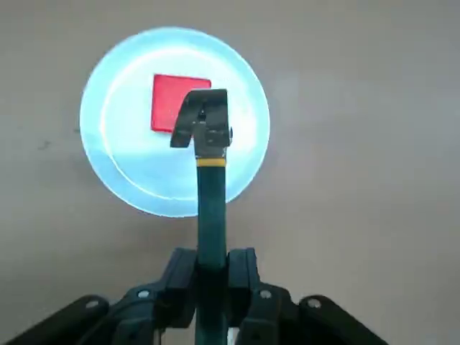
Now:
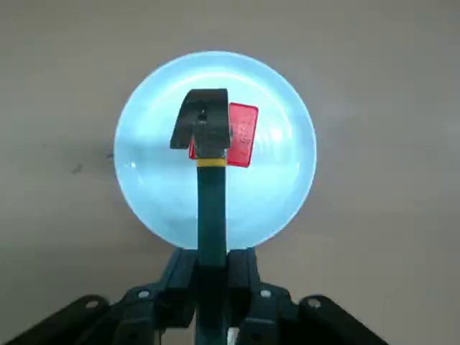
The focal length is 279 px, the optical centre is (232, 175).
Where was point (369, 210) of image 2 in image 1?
[325, 177]
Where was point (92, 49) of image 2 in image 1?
[54, 29]
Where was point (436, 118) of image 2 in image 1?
[380, 90]
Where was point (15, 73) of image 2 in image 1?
out of view
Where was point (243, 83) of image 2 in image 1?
[201, 59]
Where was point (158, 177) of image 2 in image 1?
[124, 151]
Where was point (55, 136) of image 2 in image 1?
[21, 114]
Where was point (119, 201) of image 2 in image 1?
[87, 176]
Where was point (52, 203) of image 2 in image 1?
[20, 180]
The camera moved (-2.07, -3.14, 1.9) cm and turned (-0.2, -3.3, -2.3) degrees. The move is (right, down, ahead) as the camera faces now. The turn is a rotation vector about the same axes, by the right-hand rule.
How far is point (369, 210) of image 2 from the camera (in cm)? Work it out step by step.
Match in image 1: (325, 177)
Lens distortion: small
Corrected for the turn = (325, 177) rotated by (0.2, 3.3, 2.3) degrees = (343, 180)
Disparity in y = 180 - 210 = -30 px
Pixels from centre = 180 - 175 = 5 px
Depth = (focal length × move down - pixels from centre × move ahead) / disparity = (279 × (-3.14) - 5 × 1.9) / (-30) = (-876.06 - 9.5) / (-30) = -885.56 / (-30) = 29.5 cm
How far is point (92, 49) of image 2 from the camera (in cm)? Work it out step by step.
Match in image 1: (54, 29)
Lens distortion: small
Corrected for the turn = (54, 29) rotated by (0.2, 3.3, 2.3) degrees = (81, 26)
Disparity in y = 26 - 49 = -23 px
Pixels from centre = 26 - 175 = -149 px
Depth = (focal length × move down - pixels from centre × move ahead) / disparity = (279 × (-3.14) - (-149) × 1.9) / (-23) = (-876.06 - (-283.1)) / (-23) = -592.96 / (-23) = 25.8 cm
